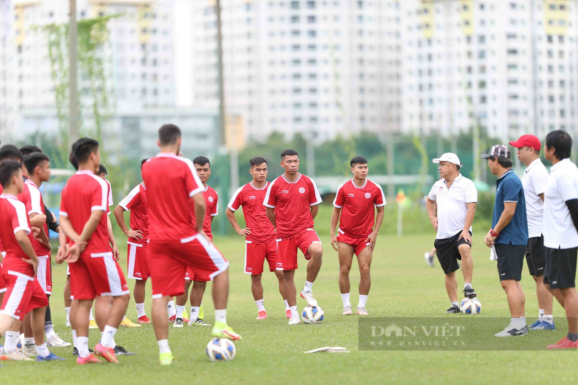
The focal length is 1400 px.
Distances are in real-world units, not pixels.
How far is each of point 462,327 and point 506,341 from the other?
2.02 meters

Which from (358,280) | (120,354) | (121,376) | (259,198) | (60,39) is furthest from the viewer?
(60,39)

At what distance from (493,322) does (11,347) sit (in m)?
6.48

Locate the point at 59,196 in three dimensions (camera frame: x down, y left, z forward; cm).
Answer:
(14, 827, 5022)

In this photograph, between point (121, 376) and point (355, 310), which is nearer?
point (121, 376)

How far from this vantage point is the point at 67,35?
5966 cm

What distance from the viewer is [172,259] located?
14.0 metres

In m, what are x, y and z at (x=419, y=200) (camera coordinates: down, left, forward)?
(0.39, -6.71, 71.62)

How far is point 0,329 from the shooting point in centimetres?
1374

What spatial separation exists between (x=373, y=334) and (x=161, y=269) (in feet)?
11.8

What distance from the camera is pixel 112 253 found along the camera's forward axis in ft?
48.5

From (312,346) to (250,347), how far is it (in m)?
0.69

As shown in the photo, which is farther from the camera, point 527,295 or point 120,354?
point 527,295

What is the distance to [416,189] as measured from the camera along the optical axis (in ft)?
243

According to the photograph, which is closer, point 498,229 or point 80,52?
point 498,229

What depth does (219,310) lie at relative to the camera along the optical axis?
14164 millimetres

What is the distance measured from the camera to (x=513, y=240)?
15836mm

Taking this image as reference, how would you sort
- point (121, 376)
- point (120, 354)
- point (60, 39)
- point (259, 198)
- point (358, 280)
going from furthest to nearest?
point (60, 39), point (358, 280), point (259, 198), point (120, 354), point (121, 376)

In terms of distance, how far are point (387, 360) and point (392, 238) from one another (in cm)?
4868

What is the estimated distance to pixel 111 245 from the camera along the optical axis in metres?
18.6

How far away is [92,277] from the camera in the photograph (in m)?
14.0

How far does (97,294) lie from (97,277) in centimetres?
34

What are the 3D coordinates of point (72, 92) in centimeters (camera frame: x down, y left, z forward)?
(-328, 711, 4581)
